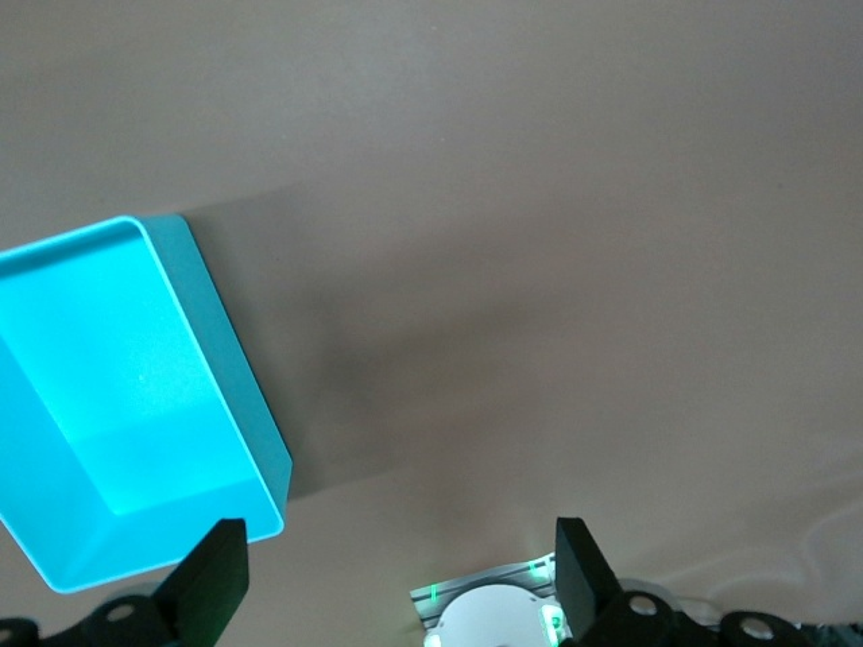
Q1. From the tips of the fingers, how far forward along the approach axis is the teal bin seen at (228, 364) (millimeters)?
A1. 334 mm

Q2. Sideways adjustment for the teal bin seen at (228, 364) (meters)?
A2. left by 0.188 m

